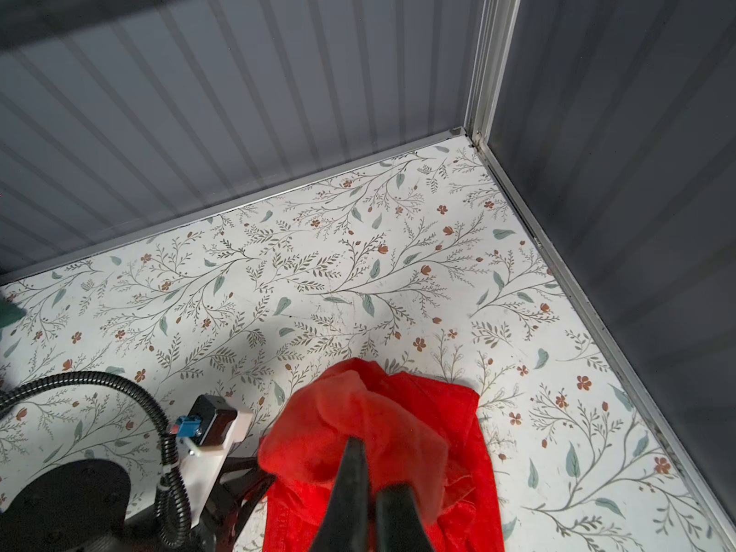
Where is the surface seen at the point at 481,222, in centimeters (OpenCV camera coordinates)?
(17.9, -7.9, 48.3)

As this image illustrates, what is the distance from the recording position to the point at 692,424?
348 millimetres

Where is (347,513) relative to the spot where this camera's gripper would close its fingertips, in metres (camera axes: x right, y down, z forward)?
(-0.005, -0.003, -0.031)

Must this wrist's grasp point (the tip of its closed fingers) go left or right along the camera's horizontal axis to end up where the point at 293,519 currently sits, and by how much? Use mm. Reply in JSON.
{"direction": "left", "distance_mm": 82}

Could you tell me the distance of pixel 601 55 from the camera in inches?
12.49

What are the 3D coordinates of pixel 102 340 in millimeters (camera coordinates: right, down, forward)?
(-406, 93, 483)

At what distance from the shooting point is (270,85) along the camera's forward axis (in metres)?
0.451

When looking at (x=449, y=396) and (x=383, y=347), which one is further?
(x=383, y=347)

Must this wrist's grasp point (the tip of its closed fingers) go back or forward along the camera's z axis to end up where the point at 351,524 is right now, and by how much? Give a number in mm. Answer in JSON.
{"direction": "back", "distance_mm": 34}

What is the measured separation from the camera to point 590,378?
1.212 feet

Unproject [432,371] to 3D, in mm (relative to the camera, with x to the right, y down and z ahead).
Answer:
(82, 115, 399)

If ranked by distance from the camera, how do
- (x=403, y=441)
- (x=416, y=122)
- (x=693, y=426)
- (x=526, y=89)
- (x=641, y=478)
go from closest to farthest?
(x=403, y=441)
(x=641, y=478)
(x=693, y=426)
(x=526, y=89)
(x=416, y=122)

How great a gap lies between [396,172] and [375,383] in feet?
1.117

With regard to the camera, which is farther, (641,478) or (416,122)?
(416,122)

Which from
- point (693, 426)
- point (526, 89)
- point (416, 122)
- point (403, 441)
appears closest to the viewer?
point (403, 441)

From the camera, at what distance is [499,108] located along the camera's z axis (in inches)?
20.92

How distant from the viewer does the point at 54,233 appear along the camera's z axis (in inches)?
21.94

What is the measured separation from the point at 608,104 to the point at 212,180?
23.08 inches

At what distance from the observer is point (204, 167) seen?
531mm

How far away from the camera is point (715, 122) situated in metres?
0.241

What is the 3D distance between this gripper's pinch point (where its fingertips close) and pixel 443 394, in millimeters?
308

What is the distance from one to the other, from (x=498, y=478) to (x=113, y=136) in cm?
65.7

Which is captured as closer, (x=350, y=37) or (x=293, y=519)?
(x=293, y=519)

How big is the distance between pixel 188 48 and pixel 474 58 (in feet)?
1.388

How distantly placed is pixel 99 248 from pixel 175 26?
1.377ft

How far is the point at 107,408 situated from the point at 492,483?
50.5 cm

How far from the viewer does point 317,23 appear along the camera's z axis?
1.320 feet
